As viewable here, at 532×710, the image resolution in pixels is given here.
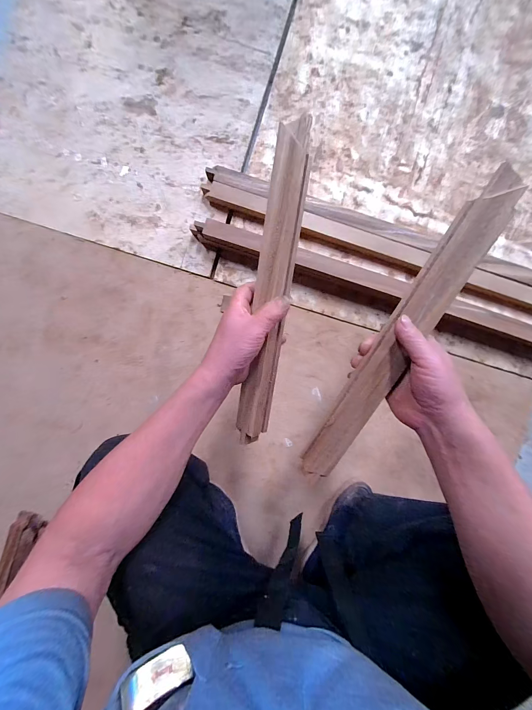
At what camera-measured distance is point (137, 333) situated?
2.081 ft

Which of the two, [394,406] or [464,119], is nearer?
[394,406]

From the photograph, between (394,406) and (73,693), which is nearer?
(73,693)

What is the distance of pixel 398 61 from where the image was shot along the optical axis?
0.621m

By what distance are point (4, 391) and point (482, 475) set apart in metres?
0.917

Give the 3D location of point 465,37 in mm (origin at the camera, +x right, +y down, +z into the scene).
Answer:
(468, -741, 626)

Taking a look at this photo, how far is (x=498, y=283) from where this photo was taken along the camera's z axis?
2.091 ft

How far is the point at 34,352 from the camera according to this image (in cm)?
62.9

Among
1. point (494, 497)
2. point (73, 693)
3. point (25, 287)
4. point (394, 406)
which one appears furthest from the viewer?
point (25, 287)

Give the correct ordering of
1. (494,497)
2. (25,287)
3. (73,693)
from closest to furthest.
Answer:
(73,693)
(494,497)
(25,287)

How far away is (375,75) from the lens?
624 millimetres

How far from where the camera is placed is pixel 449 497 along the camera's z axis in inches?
10.95

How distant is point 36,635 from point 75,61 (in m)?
0.993

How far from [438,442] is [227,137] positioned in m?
0.738

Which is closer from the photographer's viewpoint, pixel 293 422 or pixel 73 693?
pixel 73 693

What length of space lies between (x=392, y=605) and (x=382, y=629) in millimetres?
29

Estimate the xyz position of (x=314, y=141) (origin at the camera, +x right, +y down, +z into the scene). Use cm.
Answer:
(11.5, -50.0, 62.8)

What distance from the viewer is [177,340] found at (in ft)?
2.086

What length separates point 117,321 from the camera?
625 millimetres

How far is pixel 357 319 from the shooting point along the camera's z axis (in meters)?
0.640

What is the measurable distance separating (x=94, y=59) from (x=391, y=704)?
112.5 centimetres

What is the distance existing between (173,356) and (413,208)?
67.1 centimetres

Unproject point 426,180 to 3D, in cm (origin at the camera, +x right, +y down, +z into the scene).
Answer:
(38.0, -41.4, 63.5)
